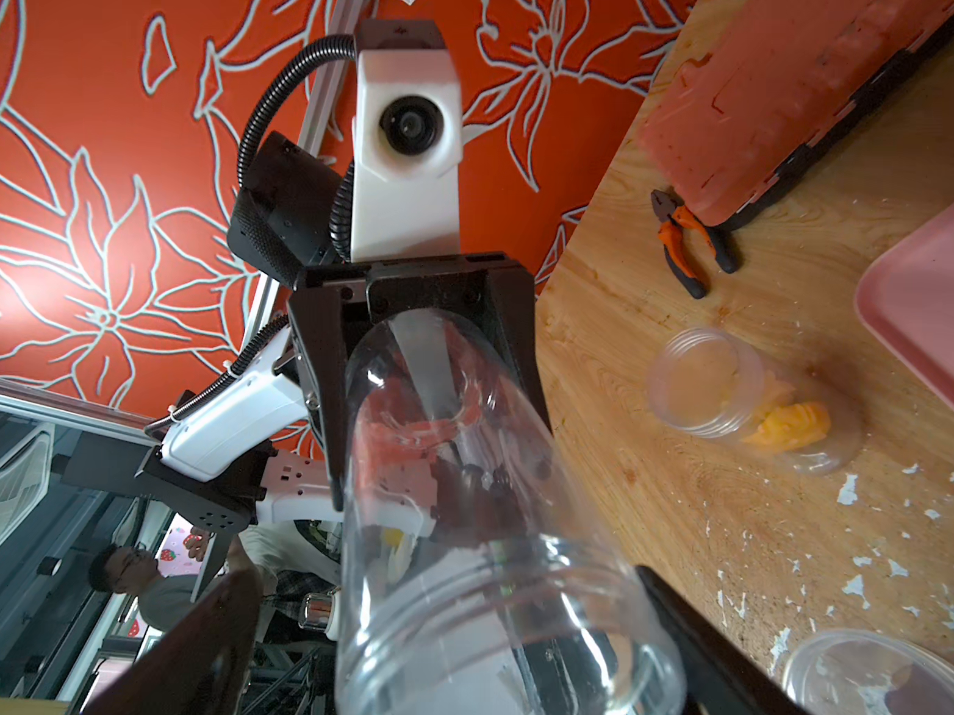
how far forward must the claw go to be level with the orange case at 787,94
I need it in inches.
Answer:
12.7 inches.
Tell me if the orange case at 787,94 is further right than the fingers. Answer yes or no.
Answer:
Yes.
What vertical jog, in the end effector's frame, puts the fingertips in line with the orange case at 787,94, in inches?
Answer:
Up 4.6 inches.
